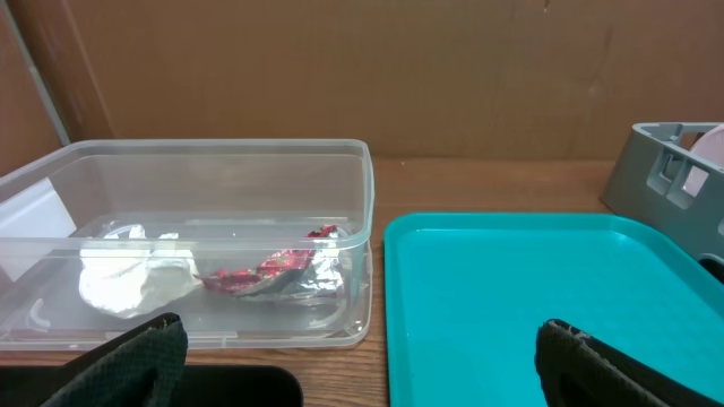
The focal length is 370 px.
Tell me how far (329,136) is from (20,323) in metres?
0.443

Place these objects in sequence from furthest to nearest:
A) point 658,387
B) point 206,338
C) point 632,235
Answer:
point 632,235 > point 206,338 > point 658,387

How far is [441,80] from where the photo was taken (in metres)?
0.559

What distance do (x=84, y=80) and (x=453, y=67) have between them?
58.6 centimetres

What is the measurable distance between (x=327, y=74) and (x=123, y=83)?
0.331 meters

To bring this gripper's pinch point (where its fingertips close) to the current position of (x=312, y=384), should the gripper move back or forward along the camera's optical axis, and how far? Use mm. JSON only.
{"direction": "forward", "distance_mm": 167}

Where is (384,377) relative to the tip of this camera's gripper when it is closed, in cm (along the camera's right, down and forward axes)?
(1.6, 9.2, 17.2)

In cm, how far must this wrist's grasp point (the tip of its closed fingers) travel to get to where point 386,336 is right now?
19.8

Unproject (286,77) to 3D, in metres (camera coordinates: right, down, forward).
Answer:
(-0.120, -0.197, 0.568)

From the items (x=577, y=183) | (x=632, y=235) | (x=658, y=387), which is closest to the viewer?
(x=658, y=387)

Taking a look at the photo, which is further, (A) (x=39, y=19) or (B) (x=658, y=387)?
(A) (x=39, y=19)

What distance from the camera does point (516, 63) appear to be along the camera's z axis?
541 millimetres

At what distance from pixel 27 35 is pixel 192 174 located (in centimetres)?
42.2

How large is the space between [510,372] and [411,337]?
0.076m

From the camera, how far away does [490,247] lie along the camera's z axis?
0.398 metres

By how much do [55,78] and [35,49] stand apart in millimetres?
45

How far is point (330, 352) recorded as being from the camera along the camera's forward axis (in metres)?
0.287

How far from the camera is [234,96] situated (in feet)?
1.931

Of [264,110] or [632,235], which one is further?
[264,110]

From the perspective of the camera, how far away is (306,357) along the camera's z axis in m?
0.281

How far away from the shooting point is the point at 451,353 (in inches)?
11.08

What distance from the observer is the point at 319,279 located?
0.276 metres

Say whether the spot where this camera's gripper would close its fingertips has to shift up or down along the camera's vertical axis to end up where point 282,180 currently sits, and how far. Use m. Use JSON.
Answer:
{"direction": "up", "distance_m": 0.061}

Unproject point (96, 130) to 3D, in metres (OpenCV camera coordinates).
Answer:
(-0.463, -0.128, 0.631)

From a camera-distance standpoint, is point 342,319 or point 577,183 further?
point 577,183

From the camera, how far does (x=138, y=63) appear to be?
569mm

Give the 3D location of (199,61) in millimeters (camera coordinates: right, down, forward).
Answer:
(-253, -221, 563)
